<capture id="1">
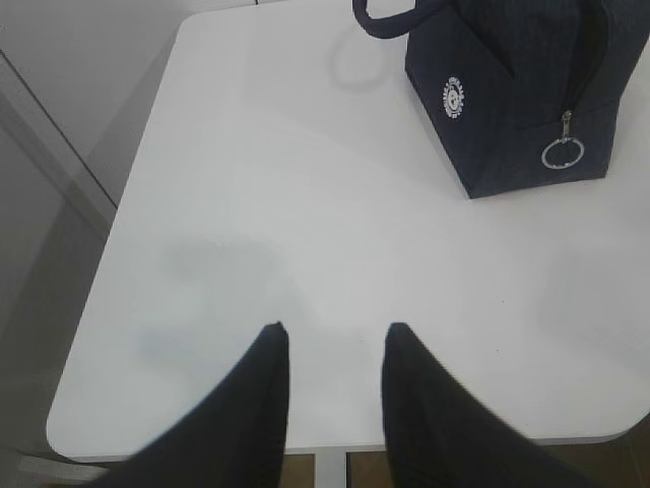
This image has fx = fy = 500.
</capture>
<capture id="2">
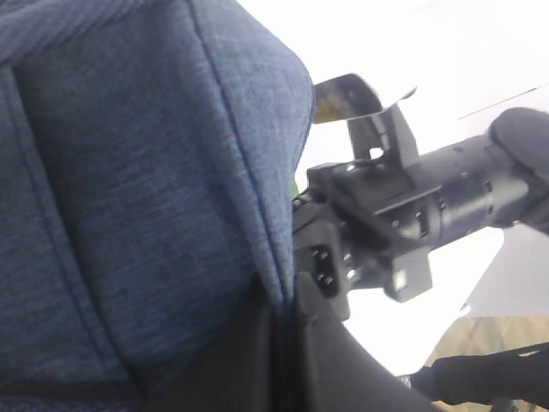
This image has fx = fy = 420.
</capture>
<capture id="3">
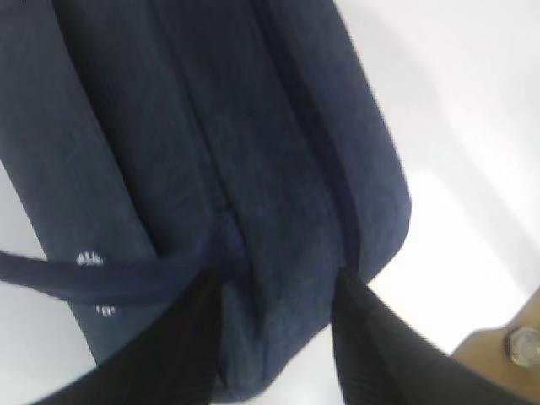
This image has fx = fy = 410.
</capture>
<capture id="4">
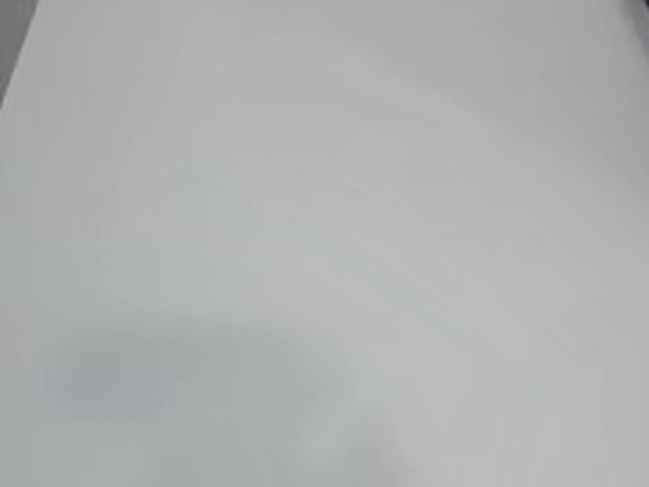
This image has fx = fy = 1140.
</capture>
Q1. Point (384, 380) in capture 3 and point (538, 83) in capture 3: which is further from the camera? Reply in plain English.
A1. In terms of distance to the camera, between point (384, 380) in capture 3 and point (538, 83) in capture 3 the larger belongs to point (538, 83) in capture 3.

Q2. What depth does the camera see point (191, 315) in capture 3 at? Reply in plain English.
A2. As far as I can tell, point (191, 315) in capture 3 is 8.9 cm from the camera.

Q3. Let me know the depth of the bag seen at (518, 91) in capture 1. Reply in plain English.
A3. The bag seen at (518, 91) in capture 1 lies at roughly 34.8 cm from the camera.

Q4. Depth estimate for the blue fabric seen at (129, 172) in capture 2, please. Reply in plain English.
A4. The blue fabric seen at (129, 172) in capture 2 is at a depth of 10.1 cm.

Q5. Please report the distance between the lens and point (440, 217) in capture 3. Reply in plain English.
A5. From where the picture was taken, point (440, 217) in capture 3 is about 42.5 cm away.

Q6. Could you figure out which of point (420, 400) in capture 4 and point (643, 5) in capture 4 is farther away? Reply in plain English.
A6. Between point (420, 400) in capture 4 and point (643, 5) in capture 4, the greater distance from the camera belongs to point (643, 5) in capture 4.

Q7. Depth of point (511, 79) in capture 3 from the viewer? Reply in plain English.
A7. The camera depth at point (511, 79) in capture 3 is 51.6 cm.

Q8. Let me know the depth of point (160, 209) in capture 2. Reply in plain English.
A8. The range from the camera to point (160, 209) in capture 2 is 10.2 cm.

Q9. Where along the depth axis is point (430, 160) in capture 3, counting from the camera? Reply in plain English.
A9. The distance between the lens and point (430, 160) in capture 3 is 43.4 cm.

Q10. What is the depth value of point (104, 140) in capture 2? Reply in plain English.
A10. The camera sees point (104, 140) in capture 2 at a depth of 10.1 cm.

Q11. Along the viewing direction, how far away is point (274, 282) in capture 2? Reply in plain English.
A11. Point (274, 282) in capture 2 appears at a camera distance of 9.9 cm.

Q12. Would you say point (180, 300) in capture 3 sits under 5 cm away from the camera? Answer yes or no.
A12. no

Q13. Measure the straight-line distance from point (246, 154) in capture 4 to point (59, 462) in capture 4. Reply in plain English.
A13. Measured in 3D, the distance from point (246, 154) in capture 4 to point (59, 462) in capture 4 is 16.3 cm.

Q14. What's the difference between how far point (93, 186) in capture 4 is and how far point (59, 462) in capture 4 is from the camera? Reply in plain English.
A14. The depth of point (93, 186) in capture 4 exceeds that of point (59, 462) in capture 4 by 9.6 cm.

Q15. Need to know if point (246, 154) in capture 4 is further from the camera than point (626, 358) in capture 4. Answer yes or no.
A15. yes

